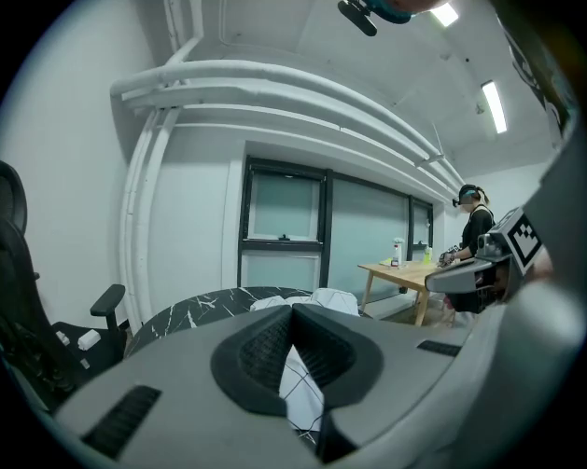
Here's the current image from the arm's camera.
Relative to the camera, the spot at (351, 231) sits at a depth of 1.64 m.
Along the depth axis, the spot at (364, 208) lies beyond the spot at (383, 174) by 0.27 m.
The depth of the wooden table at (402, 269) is 1.08 m.
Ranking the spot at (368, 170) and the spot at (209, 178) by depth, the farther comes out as the spot at (368, 170).
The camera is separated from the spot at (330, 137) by 1.20 m.
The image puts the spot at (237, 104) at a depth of 0.83 m.
